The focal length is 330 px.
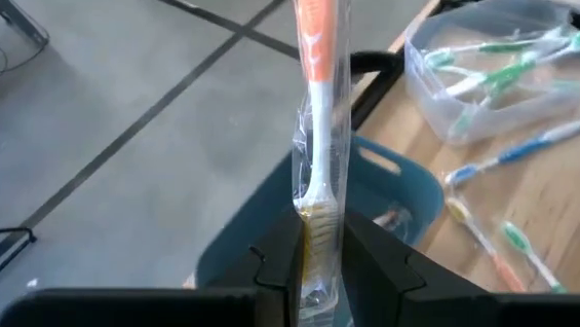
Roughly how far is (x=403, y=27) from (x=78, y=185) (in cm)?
183.5

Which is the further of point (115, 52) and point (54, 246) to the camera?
point (115, 52)

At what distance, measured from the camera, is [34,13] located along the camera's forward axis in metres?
2.58

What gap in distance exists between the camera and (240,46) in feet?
6.33

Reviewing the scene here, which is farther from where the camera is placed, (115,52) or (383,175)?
(115,52)

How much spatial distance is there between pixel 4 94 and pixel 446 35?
8.653 ft

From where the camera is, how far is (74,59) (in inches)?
85.96

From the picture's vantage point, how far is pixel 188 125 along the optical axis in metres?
1.66

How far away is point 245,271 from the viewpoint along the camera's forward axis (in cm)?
6.4

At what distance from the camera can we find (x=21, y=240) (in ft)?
4.70

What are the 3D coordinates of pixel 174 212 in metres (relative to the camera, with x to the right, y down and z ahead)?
(-0.489, 0.206, 1.399)

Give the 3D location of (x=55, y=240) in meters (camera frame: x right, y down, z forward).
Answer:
(-1.017, 0.333, 1.429)

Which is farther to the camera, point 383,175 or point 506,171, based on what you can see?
point 506,171

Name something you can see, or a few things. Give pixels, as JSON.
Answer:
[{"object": "clear tub", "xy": [495, 69]}, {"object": "wrapped orange toothbrush", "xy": [318, 104]}]

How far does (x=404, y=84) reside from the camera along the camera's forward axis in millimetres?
442

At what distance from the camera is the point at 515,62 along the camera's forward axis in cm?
37.9

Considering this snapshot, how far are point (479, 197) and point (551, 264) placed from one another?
0.09 metres

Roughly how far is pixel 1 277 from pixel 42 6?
2240 mm
